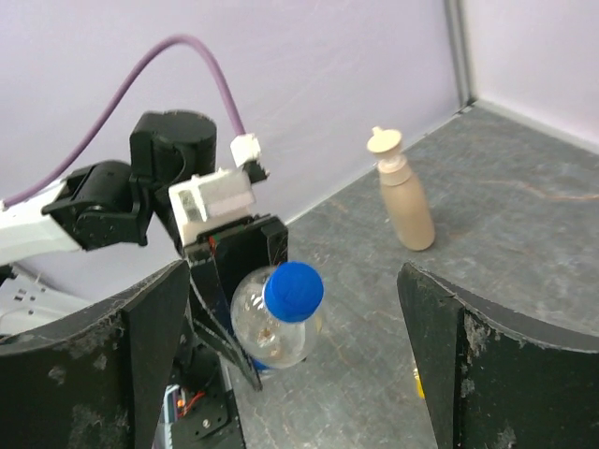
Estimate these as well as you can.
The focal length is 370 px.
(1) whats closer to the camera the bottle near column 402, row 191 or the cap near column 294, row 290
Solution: The closer one is the cap.
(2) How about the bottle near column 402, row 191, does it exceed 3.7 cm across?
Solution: yes
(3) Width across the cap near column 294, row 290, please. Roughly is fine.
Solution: Around 3 cm, I'd say.
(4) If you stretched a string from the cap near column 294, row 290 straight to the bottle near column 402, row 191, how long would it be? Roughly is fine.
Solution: 39 cm
